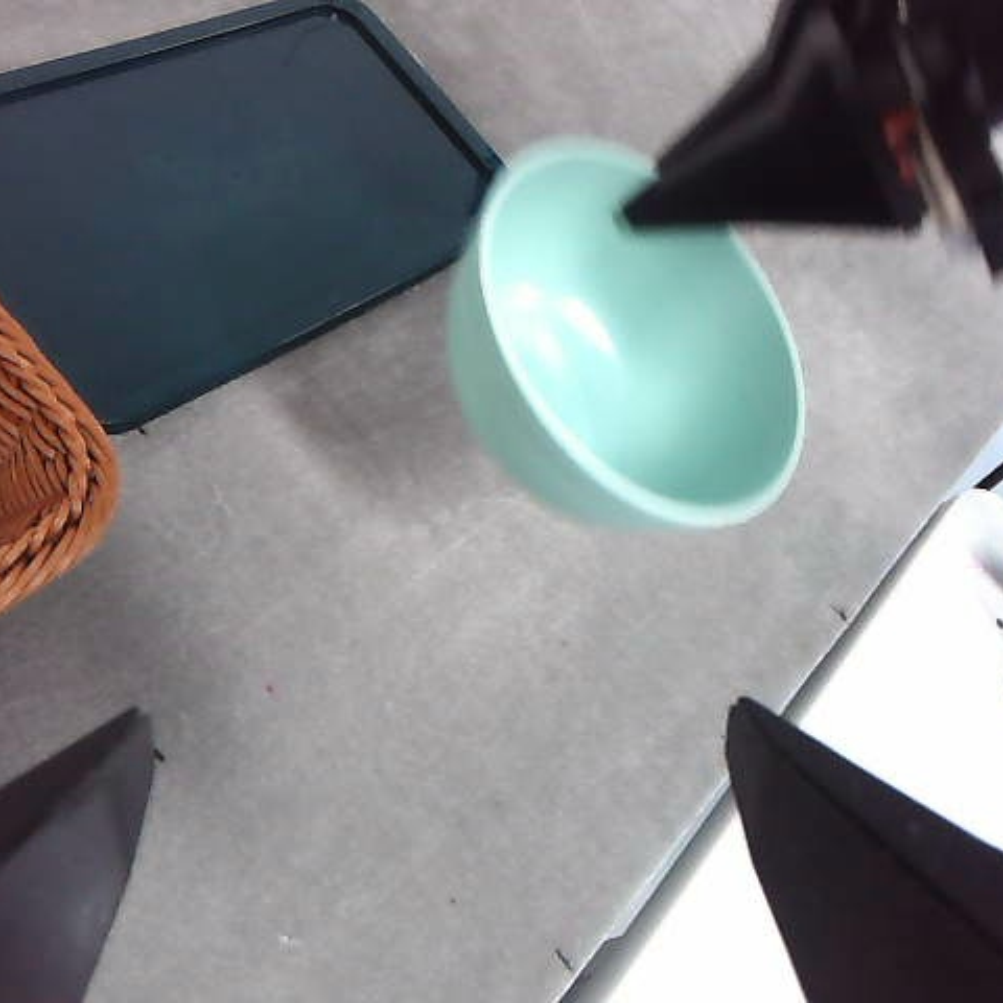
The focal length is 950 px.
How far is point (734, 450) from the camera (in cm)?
33.5
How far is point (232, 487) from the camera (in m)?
0.367
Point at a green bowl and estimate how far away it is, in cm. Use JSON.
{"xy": [625, 366], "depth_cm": 37.0}
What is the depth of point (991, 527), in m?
0.523
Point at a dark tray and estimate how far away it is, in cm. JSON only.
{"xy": [184, 199], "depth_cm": 41.3}
